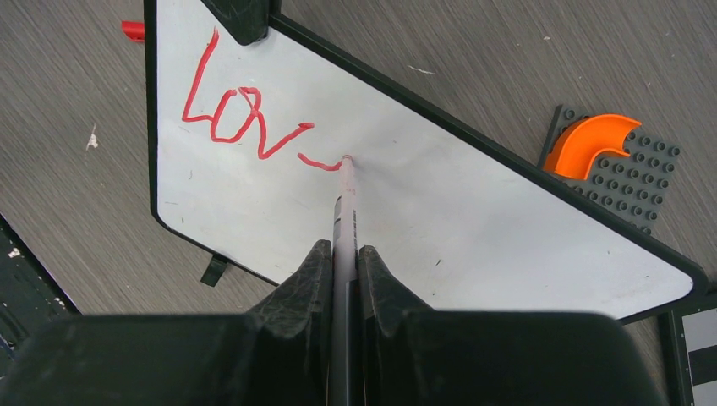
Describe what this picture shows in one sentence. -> A dark gripper holds a pen-like marker against a white board with red handwriting on it, and a studded plate with an orange curved piece sits nearby on a wood-grain surface.
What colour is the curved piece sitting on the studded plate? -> The curved piece is orange.
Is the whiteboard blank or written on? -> The whiteboard has been written on.
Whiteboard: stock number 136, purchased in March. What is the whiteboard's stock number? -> Stock number 136.
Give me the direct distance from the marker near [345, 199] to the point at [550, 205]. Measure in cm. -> 9.5
